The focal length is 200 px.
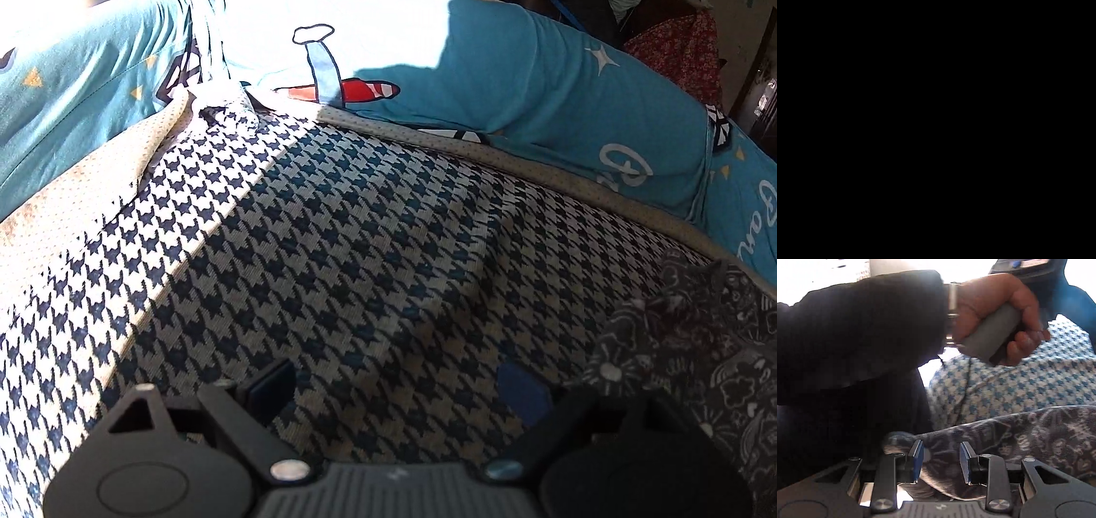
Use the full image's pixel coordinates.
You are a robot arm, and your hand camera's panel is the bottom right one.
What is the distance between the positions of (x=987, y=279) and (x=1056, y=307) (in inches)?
3.60

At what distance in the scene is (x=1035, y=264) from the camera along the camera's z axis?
14.2cm

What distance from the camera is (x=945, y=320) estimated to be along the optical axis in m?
0.16

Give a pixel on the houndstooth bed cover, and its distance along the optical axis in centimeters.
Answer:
(1032, 379), 28.7 centimeters

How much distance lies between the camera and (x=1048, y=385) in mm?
271

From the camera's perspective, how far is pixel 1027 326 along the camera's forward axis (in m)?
0.17

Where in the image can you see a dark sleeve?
(846, 328)

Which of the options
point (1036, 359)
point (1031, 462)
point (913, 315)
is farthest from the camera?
point (1036, 359)

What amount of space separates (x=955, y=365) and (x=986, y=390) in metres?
0.09

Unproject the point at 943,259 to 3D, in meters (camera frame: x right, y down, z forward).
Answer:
(0.027, -0.537, 0.695)

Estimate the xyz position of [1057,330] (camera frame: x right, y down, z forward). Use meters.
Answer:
(0.284, -0.140, 0.391)

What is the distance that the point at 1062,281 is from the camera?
150 mm

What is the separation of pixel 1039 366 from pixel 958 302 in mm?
222

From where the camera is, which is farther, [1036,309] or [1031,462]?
[1036,309]

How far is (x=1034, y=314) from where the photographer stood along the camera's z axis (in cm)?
15.8

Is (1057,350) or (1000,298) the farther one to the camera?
(1057,350)

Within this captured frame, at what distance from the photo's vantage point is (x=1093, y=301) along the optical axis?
15.3 cm

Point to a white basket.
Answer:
[843, 262]

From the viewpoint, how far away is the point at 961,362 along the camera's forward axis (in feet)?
1.16

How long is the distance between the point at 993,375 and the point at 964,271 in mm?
635
